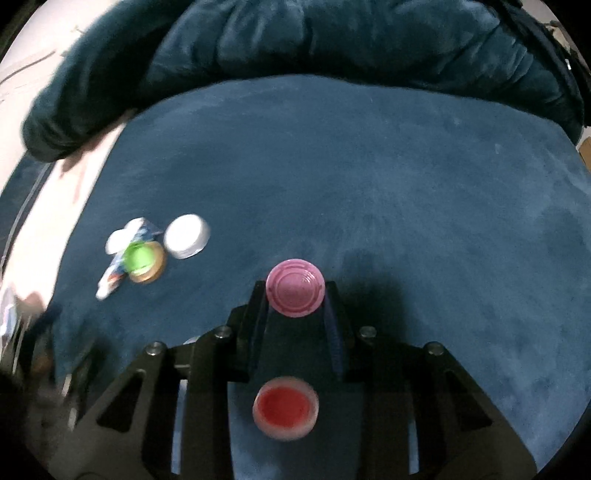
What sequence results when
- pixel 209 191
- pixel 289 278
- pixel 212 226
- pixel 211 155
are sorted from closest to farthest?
pixel 289 278 < pixel 212 226 < pixel 209 191 < pixel 211 155

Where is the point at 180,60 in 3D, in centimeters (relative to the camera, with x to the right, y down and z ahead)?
(-21.4, -33.8, 30.0)

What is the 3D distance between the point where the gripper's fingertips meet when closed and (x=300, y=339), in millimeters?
36

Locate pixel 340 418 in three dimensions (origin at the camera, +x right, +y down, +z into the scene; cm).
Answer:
(3.1, 11.8, 10.9)

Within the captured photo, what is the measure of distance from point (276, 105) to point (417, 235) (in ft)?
0.79

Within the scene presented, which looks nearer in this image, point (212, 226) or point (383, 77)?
point (212, 226)

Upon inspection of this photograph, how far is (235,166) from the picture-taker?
0.23m

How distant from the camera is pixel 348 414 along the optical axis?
11.0 cm

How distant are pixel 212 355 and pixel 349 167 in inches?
7.52

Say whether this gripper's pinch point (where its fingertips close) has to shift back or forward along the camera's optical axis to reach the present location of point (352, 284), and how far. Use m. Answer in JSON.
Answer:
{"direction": "forward", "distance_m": 0.024}

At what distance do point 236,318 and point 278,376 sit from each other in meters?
0.07

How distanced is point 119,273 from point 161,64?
40.7 centimetres

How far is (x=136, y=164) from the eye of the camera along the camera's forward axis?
288 mm

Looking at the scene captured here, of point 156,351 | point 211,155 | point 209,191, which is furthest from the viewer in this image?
point 211,155

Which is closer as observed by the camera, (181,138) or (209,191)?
(209,191)

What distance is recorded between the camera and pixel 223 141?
0.846 ft

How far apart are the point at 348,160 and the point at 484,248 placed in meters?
0.15

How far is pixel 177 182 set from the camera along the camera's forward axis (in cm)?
24.2

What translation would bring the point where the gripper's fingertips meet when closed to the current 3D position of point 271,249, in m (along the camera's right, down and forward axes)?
(-0.017, -0.026, 0.049)

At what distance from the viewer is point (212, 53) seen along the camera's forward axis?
11.52 inches

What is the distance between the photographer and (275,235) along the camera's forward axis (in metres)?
0.18

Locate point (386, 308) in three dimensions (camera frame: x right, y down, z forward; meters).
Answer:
(0.064, 0.050, 0.140)

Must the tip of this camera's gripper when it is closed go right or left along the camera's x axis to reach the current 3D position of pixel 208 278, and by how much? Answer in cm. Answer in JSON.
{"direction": "left", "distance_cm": 6.9}

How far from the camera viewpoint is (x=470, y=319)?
0.12 m

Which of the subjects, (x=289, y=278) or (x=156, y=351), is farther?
(x=289, y=278)

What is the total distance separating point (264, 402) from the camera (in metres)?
0.10

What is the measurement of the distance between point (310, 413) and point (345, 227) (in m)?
0.13
